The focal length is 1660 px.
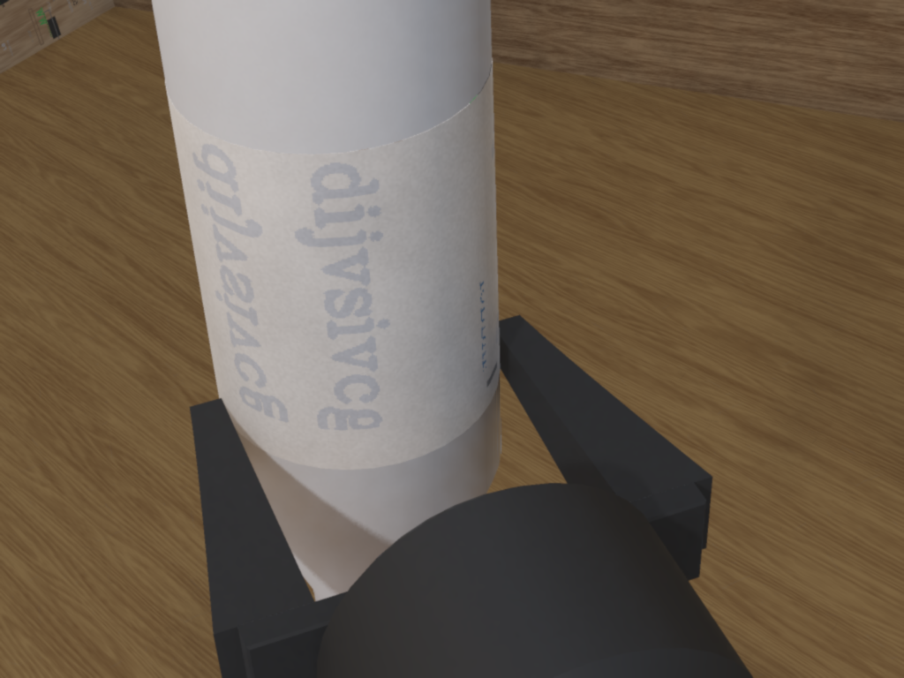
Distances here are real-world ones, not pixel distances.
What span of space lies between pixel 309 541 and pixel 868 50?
227.8 centimetres

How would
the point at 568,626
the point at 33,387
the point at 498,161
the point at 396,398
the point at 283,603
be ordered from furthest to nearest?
the point at 498,161
the point at 33,387
the point at 396,398
the point at 283,603
the point at 568,626

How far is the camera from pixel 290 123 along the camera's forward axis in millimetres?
279

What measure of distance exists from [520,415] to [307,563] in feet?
5.682

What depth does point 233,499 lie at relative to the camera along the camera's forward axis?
1.039 ft

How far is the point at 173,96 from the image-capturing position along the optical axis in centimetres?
29.4

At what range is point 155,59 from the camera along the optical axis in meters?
3.276

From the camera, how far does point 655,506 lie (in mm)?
306

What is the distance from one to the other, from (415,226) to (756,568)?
5.073ft

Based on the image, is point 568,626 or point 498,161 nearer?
point 568,626

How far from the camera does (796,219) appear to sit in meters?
2.343

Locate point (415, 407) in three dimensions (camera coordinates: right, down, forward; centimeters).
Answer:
(-0.7, 1.3, 32.4)

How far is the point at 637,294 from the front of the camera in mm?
2263

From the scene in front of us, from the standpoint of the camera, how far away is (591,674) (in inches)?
9.83

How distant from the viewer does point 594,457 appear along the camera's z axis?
1.048 ft

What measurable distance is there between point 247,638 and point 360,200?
78mm

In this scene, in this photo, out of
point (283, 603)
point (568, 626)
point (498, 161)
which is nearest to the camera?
point (568, 626)

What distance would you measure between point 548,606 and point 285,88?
0.095m

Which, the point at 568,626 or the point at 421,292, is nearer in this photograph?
the point at 568,626

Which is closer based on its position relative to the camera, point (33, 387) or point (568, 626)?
point (568, 626)

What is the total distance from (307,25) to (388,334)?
0.219ft

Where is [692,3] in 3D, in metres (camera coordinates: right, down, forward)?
(0.381, -0.532, 2.627)

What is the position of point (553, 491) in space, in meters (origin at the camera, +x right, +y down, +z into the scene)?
(0.017, 0.026, 0.280)
